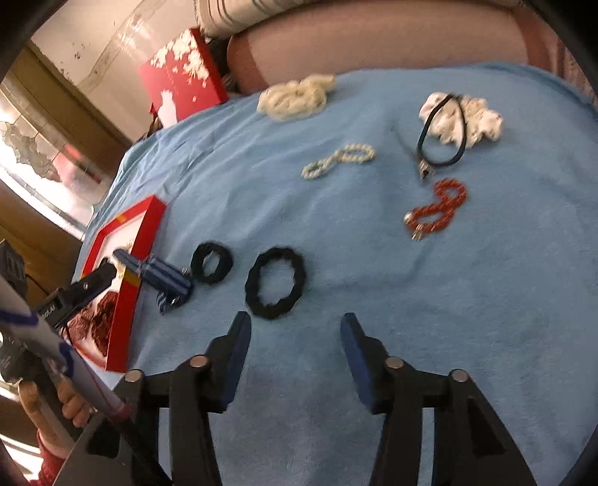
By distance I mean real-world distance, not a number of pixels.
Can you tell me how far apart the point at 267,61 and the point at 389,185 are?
0.433m

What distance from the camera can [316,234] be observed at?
0.599ft

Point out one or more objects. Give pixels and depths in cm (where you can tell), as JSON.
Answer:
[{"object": "white scrunchie", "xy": [456, 120], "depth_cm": 14.4}, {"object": "small pearl bracelet", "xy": [340, 154]}, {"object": "red bead bracelet", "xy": [437, 208]}, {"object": "cream scrunchie", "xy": [295, 97], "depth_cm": 26.9}]

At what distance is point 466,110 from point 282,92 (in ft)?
0.799

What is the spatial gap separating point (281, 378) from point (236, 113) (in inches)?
17.32

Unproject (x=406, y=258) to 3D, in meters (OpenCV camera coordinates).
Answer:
(0.076, 0.001, 0.144)

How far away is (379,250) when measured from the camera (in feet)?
0.508

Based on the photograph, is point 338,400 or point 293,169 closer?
point 338,400

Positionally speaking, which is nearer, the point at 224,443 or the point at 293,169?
the point at 224,443

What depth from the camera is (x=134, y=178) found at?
0.501 meters

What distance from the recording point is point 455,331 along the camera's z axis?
0.358 feet

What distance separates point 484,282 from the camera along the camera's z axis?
111mm

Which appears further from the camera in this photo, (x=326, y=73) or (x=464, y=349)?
(x=326, y=73)

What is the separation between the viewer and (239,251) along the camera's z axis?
0.679 feet

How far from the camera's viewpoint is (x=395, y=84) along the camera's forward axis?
0.245 m

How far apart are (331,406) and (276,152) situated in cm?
26.1

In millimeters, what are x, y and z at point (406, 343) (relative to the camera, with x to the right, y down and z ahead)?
(67, 52, 120)

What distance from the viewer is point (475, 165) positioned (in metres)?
0.144
